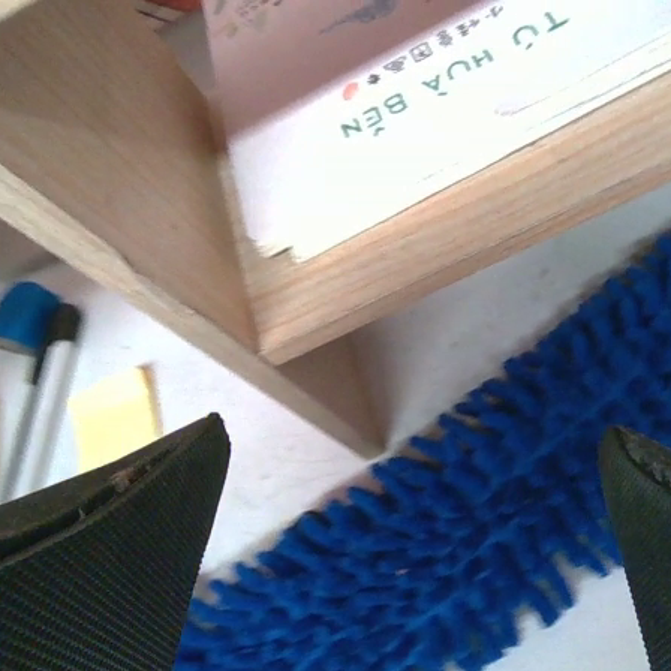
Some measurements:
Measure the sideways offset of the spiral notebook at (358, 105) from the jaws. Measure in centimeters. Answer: Just about 2.2cm left.
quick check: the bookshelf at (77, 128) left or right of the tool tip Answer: My answer: left.
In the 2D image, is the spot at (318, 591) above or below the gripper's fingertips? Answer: The spot at (318, 591) appears below the gripper's fingertips in the 2D image.
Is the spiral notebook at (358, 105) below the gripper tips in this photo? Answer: No.
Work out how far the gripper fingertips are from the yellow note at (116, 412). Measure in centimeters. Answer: Around 28.6cm, I'd say.
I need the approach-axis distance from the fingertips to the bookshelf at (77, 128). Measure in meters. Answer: Approximately 0.062m.
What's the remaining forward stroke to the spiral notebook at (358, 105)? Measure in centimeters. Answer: About 12.6cm.
